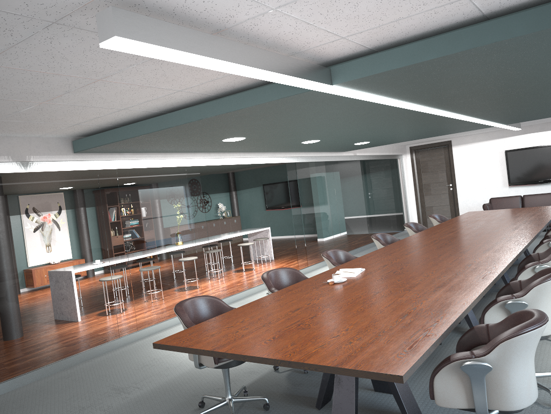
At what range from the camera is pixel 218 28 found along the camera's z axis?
7.19 ft

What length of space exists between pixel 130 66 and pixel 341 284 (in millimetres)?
1990

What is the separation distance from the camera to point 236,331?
2550 millimetres

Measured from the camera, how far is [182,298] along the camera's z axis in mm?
5786

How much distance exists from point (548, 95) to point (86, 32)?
173 inches

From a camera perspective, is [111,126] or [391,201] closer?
[111,126]

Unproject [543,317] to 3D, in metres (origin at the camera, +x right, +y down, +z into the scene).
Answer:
(1.12, 0.46, 2.00)

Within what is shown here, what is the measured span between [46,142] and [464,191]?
963 cm

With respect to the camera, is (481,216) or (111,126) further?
(481,216)

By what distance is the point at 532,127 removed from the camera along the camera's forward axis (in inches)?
411

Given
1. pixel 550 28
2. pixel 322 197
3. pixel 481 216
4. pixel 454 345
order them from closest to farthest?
pixel 550 28, pixel 454 345, pixel 481 216, pixel 322 197

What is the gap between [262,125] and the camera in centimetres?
436

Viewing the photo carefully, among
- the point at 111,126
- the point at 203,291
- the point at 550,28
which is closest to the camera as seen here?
the point at 550,28

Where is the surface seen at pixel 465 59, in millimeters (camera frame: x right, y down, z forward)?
(1082, -837, 2714)

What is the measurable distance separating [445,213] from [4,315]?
10.1 m

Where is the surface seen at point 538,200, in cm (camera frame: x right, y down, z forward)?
(541, -14, 981)

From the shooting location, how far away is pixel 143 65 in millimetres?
2614

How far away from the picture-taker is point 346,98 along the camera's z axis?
348 cm

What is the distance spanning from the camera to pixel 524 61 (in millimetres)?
2950

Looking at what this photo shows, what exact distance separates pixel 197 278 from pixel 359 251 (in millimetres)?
4566

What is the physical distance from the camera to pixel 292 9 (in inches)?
81.5

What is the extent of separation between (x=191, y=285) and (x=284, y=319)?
11.4 feet

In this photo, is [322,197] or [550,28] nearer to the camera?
[550,28]
